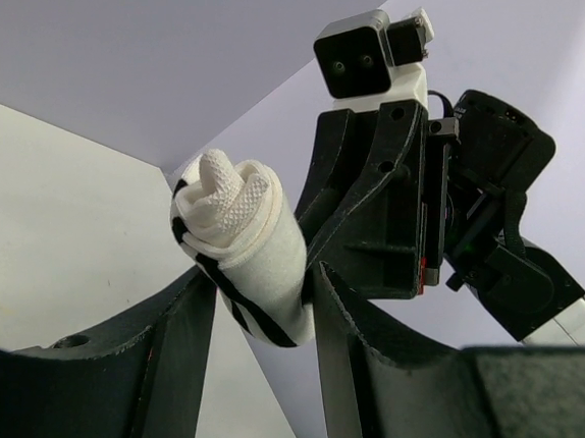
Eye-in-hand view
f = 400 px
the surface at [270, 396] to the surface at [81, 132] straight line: 22.8in
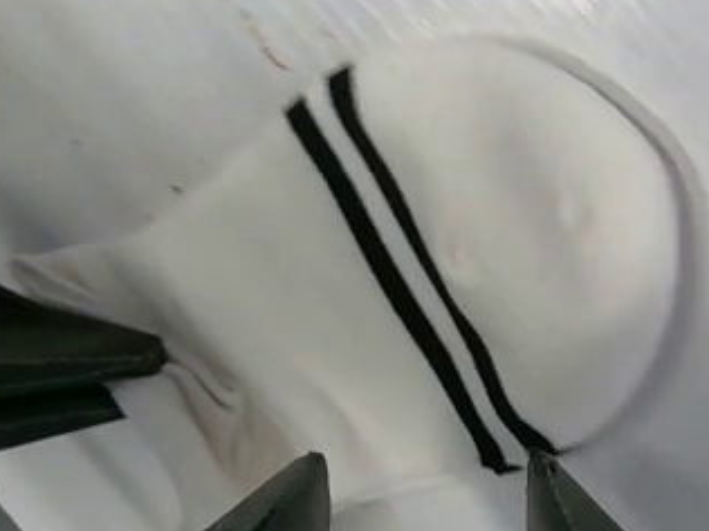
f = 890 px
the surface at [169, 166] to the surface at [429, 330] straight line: 2.8in
